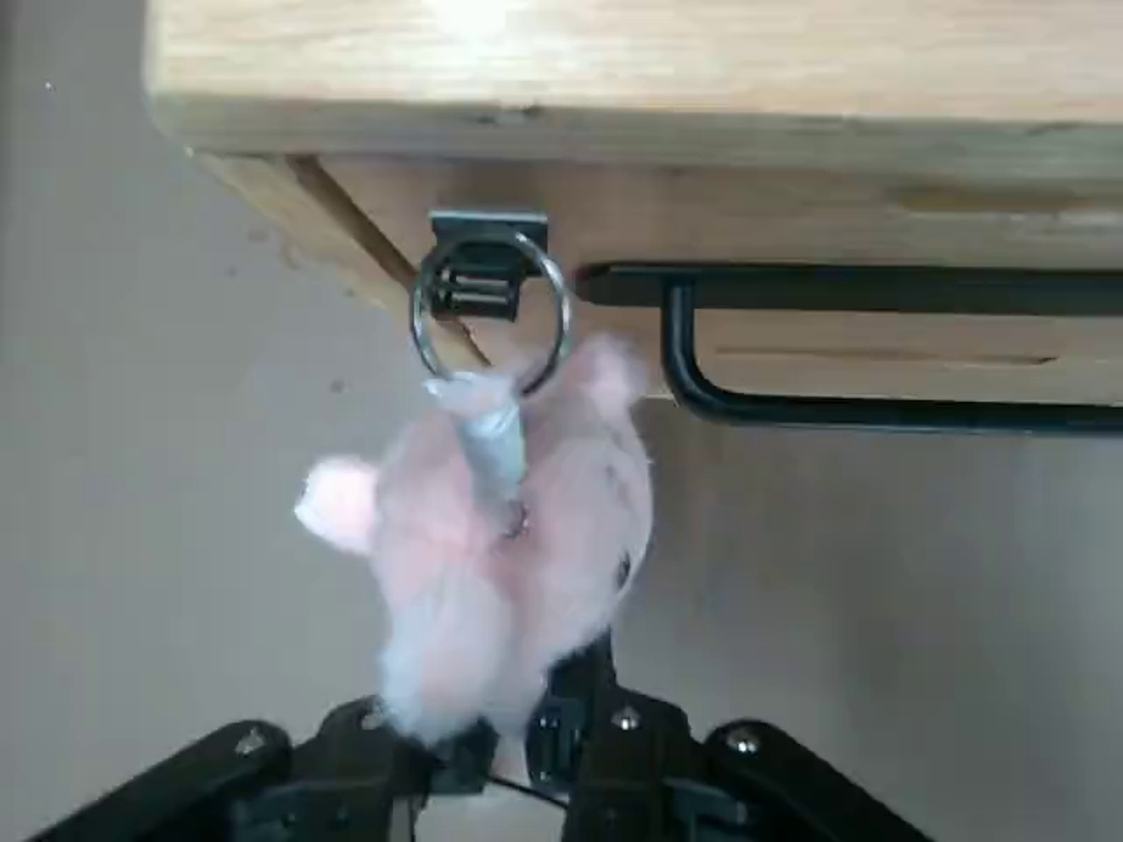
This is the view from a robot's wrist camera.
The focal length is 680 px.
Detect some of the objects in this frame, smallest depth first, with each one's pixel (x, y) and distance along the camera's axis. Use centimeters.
wooden cabinet: [832, 132], 8.4 cm
black metal handle: [685, 379], 15.5 cm

